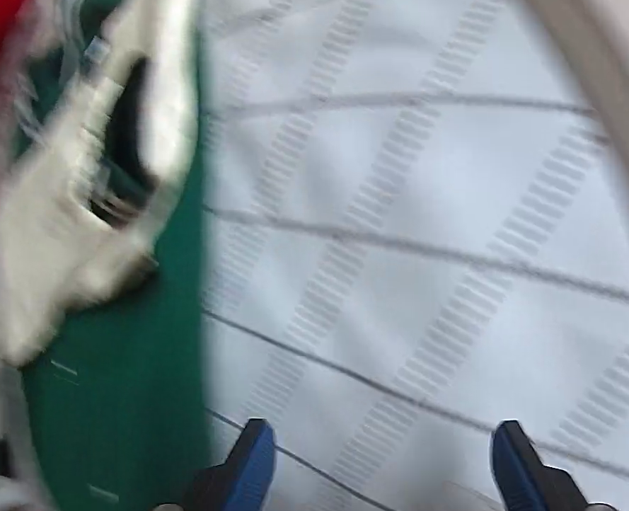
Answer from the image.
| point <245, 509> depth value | 9cm |
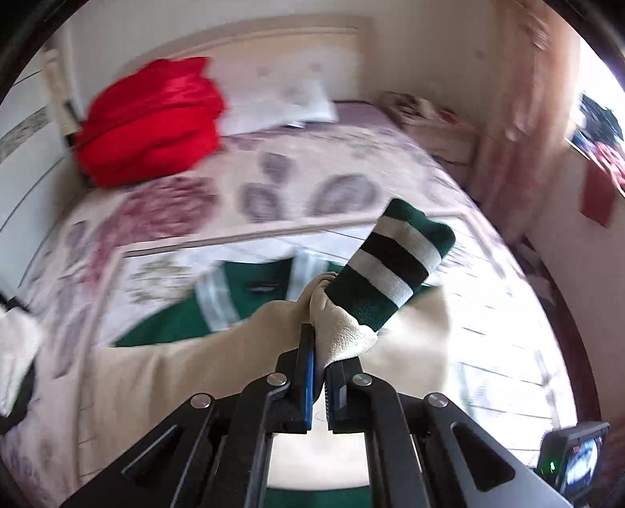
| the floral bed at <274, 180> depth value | 59cm |
